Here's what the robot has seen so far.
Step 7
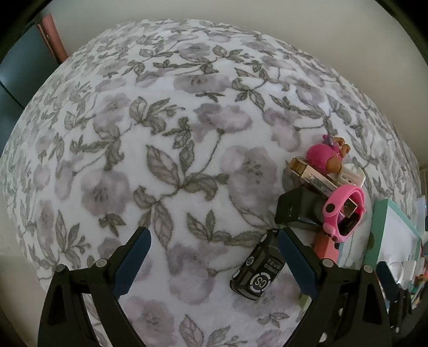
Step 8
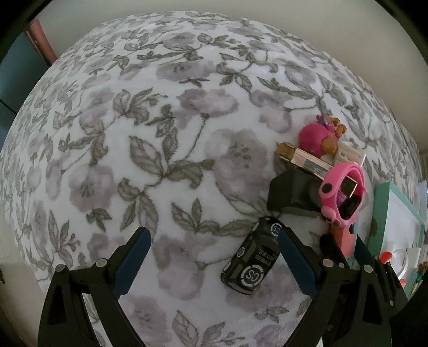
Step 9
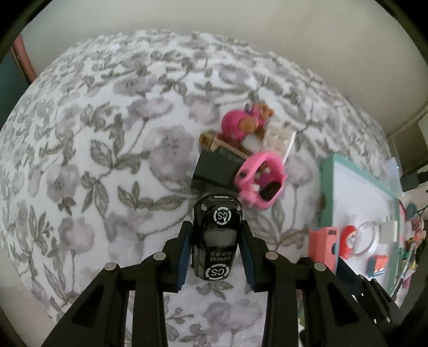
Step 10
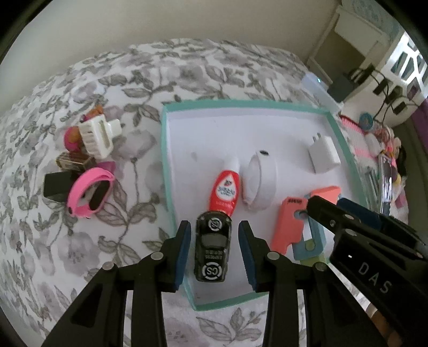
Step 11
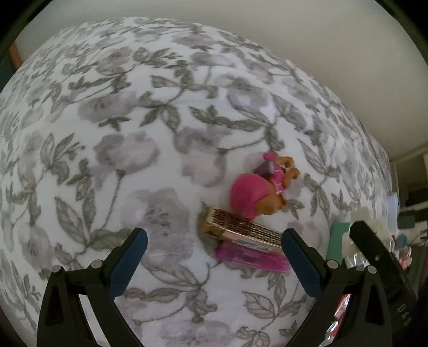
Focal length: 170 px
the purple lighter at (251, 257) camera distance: 14 cm.
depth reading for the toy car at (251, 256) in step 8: 11 cm.
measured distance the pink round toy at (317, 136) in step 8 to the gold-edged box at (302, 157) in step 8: 3 cm.
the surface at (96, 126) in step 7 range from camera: 18 cm.
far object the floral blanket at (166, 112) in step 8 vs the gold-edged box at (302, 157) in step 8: The floral blanket.
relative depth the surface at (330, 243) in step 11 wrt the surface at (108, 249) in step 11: 5 cm.
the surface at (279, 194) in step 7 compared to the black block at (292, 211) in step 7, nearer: The black block at (292, 211) in step 7.
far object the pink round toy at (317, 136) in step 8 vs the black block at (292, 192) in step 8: The pink round toy.
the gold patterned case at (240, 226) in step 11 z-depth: 13 cm.
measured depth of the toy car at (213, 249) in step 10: 14 cm.
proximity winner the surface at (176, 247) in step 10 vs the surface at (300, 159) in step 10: The surface at (176, 247) in step 10.
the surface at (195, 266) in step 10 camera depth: 14 cm.
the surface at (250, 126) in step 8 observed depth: 17 cm.
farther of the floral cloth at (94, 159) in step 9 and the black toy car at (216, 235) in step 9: The floral cloth.
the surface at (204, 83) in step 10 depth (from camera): 24 cm.
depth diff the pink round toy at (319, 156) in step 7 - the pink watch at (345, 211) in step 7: 3 cm.
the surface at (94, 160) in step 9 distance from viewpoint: 17 cm.
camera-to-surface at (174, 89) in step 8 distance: 17 cm.
